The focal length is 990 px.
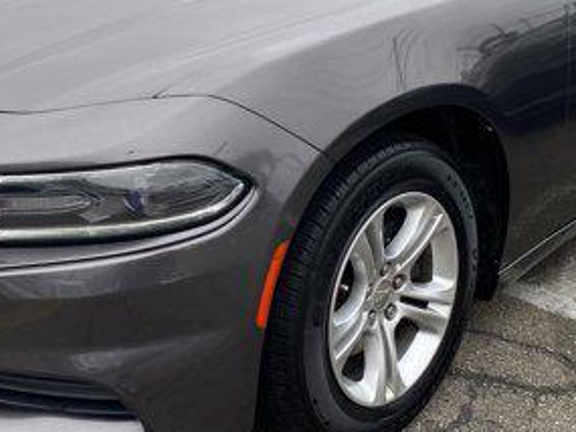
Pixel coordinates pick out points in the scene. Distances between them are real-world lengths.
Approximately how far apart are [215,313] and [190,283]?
0.08 meters

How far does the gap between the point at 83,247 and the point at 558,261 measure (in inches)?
81.4

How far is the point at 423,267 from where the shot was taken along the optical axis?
2416 mm

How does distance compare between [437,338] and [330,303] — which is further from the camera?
[437,338]

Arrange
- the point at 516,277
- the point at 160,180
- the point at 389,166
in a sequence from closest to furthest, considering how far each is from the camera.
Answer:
the point at 160,180, the point at 389,166, the point at 516,277

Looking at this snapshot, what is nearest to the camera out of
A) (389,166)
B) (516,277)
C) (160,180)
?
(160,180)

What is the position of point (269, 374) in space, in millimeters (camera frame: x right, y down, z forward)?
(-37, 322, 2031)

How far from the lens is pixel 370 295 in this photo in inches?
87.8

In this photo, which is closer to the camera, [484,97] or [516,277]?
[484,97]

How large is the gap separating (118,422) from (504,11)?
1337 millimetres

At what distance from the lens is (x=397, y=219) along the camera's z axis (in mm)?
2289

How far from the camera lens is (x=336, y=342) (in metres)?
2.16

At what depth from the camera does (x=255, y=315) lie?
1.89 meters

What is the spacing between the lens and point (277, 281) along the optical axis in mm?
1960

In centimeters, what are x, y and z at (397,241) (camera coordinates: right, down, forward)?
(25, 6, 228)

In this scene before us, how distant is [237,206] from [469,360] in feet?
3.88

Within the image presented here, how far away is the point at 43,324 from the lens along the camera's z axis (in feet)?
5.83

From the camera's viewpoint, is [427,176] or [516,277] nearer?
[427,176]

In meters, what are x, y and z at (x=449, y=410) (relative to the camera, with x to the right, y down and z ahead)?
(0.41, 0.49, 2.52)

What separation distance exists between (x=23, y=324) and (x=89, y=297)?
137 mm

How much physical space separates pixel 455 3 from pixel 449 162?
379mm

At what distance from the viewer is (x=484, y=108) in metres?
2.34

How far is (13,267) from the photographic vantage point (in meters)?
1.77
